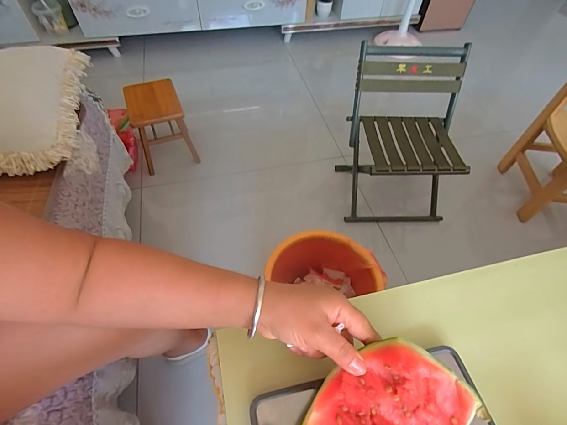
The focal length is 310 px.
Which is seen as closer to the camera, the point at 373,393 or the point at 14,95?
the point at 373,393

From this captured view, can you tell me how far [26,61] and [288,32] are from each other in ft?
5.17

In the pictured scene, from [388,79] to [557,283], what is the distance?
0.76 m

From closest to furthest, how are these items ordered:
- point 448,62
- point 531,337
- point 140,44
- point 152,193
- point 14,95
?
point 531,337
point 14,95
point 448,62
point 152,193
point 140,44

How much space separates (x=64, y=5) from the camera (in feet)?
4.80

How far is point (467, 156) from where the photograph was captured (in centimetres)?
148.3

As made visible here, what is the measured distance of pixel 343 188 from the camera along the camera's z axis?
49.63 inches

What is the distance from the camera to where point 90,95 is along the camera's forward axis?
82.4 centimetres

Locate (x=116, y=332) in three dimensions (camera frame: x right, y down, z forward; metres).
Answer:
(-0.212, 0.152, 0.388)

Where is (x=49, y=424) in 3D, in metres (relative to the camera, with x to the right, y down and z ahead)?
(-0.317, 0.287, 0.414)

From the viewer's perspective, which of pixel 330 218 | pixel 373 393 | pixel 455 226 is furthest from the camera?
pixel 455 226

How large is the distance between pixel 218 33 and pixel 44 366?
1.82 metres

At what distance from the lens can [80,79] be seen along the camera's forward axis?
66.9cm

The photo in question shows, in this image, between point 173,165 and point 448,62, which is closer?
point 448,62

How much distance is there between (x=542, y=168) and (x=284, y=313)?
4.732ft

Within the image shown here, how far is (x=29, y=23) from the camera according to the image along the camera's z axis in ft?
4.61

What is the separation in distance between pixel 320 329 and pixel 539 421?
11.20 inches

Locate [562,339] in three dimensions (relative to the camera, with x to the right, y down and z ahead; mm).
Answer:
(352, 160, 385)

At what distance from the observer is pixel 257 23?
1.75 meters

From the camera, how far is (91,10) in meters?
1.44

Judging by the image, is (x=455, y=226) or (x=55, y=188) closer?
(x=55, y=188)

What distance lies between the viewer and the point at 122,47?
5.286ft

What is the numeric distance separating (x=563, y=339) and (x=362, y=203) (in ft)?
3.62
